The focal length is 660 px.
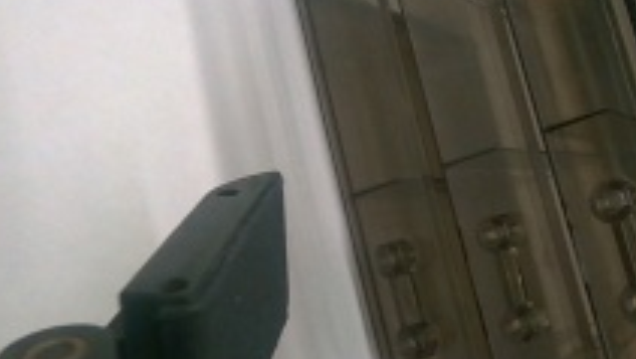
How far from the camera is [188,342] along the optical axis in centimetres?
6.6

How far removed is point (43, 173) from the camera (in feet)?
0.462

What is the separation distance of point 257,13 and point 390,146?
58mm

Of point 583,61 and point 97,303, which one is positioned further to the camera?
point 583,61

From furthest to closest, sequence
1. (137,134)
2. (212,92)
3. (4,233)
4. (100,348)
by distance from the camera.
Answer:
(212,92), (137,134), (4,233), (100,348)

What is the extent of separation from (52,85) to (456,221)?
108mm

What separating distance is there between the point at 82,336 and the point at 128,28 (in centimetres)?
11.6

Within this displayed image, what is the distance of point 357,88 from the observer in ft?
0.682

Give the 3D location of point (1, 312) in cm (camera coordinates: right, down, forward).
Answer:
(-5.7, 2.4, 12.7)

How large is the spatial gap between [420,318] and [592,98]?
8.0cm

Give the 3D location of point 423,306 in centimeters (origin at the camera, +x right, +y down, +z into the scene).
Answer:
(3.2, 3.8, 19.2)

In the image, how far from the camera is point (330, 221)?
204 mm

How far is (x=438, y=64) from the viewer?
190mm

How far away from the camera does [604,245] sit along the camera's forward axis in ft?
0.517

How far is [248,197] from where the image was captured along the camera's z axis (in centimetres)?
8.9

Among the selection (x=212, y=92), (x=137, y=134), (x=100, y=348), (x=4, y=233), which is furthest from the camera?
(x=212, y=92)

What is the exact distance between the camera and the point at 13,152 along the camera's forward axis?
0.138 metres

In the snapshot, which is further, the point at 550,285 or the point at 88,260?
the point at 550,285

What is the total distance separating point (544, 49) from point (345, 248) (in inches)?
3.34

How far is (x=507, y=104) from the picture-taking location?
176 millimetres

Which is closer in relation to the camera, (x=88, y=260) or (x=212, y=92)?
(x=88, y=260)

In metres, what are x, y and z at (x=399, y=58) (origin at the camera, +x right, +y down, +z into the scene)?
(0.025, -0.037, 0.198)

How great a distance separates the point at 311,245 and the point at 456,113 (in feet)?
0.189
